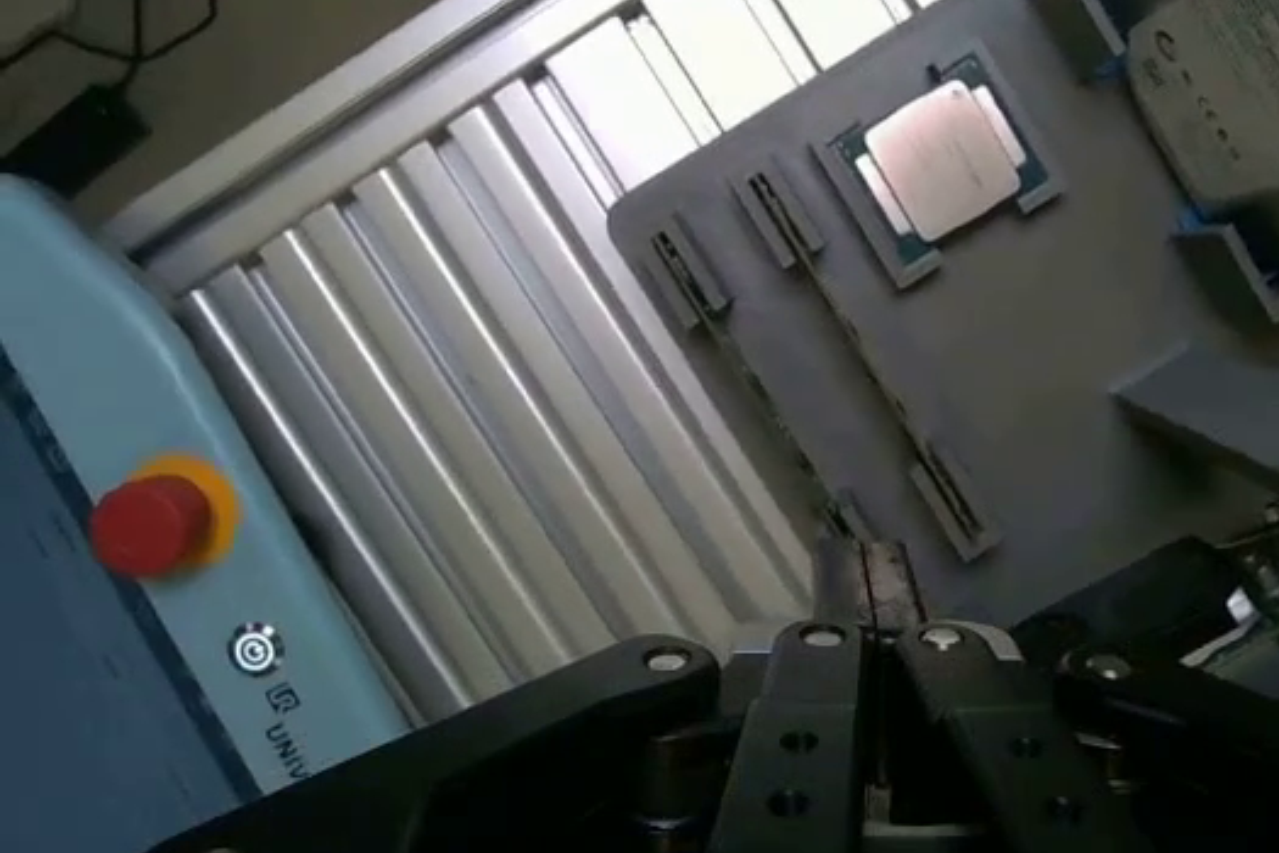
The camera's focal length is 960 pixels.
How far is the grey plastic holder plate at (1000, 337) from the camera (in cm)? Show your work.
Actual size ≈ 16.9 cm
Edges: (761, 463), (1183, 201)
Size in pixels = √((1183 − 761)² + (463 − 201)²) = 497 px
Distance = focal length × actual size / size in pixels = 960 × 16.9 / 497 = 32.6 cm
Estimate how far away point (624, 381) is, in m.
0.34
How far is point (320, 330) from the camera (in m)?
0.34
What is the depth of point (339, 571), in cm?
34.1
